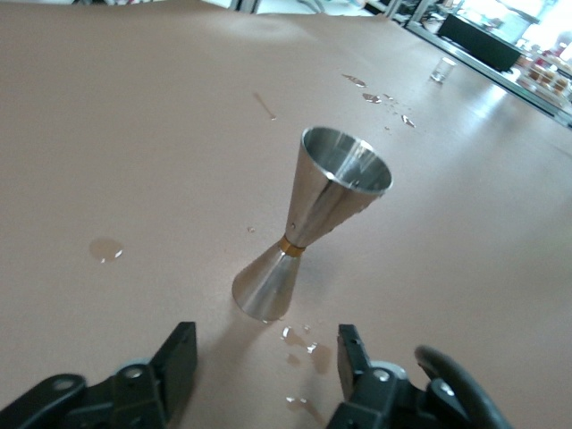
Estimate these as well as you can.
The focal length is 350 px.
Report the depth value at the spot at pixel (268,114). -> 42.6cm
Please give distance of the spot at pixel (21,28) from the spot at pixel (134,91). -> 12.9cm
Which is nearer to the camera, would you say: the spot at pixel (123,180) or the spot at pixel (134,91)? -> The spot at pixel (123,180)
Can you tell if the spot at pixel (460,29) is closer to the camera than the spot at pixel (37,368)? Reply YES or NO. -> NO
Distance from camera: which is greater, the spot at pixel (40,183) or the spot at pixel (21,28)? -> The spot at pixel (21,28)
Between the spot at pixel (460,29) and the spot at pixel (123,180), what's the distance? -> 231.8cm
